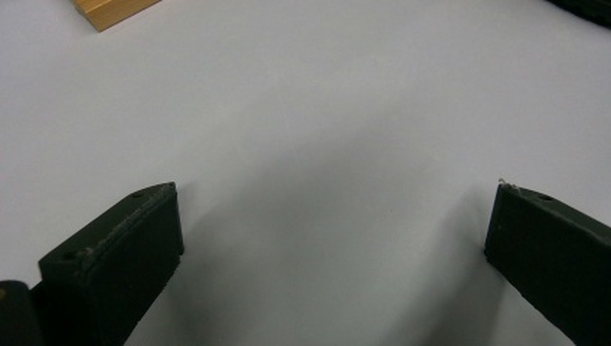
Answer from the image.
Q: closest to cam between the spot at x=175, y=317 and the spot at x=264, y=137?
A: the spot at x=175, y=317
Q: How far off is the spot at x=591, y=71 from whoever took this picture (inches)? Roughly is fine. Spell it out.
A: five inches
Q: What is the depth value of the spot at x=97, y=206 (inches)? Roughly is fine. Spell it out.
A: four inches
Q: From the camera, how far is the spot at x=398, y=71 (inches)? Roughly is fine. Spell it out.
A: five inches
